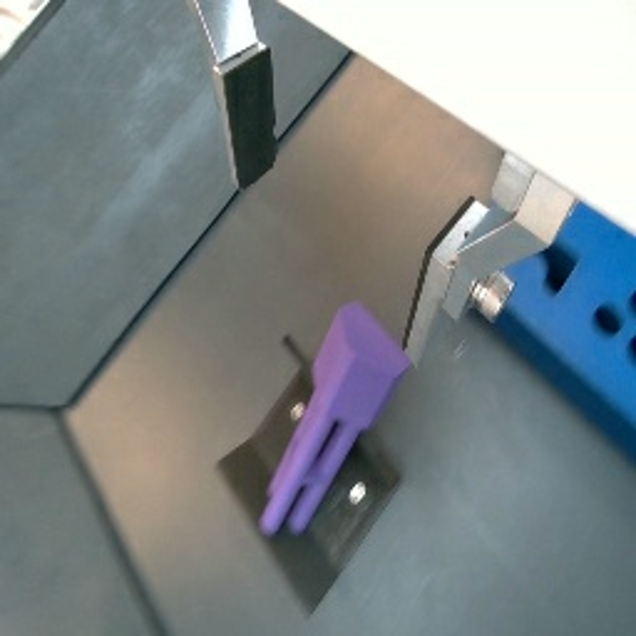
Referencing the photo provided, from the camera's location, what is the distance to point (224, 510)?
362 mm

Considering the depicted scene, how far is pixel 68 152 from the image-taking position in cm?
38.0

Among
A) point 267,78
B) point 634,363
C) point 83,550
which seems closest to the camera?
point 267,78

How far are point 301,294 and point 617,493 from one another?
0.293 m

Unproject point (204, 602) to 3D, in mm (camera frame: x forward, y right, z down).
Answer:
(346, -95, 192)

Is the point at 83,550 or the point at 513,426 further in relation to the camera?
the point at 83,550

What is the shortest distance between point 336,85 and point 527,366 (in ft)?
1.002

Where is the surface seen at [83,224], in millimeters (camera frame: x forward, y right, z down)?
(394, -233, -72)

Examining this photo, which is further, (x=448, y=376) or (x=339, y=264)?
(x=339, y=264)

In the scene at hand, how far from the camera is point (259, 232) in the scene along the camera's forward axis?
42.5cm

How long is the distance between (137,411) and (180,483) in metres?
0.077

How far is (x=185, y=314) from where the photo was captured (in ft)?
1.380

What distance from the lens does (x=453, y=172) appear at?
15.49 inches

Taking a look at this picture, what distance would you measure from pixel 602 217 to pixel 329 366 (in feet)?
0.782

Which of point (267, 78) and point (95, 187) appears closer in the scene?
point (267, 78)

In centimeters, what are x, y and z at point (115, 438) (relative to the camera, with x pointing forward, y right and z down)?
(40.4, -20.5, 9.5)

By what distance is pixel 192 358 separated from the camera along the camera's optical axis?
1.333 feet

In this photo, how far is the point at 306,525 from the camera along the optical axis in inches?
12.86

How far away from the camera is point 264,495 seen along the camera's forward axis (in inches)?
13.23

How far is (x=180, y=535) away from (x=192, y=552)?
18 mm

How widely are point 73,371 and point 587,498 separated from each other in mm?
493

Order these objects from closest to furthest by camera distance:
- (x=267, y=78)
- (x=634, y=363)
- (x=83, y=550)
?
(x=267, y=78)
(x=634, y=363)
(x=83, y=550)

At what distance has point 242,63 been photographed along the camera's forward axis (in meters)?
0.134
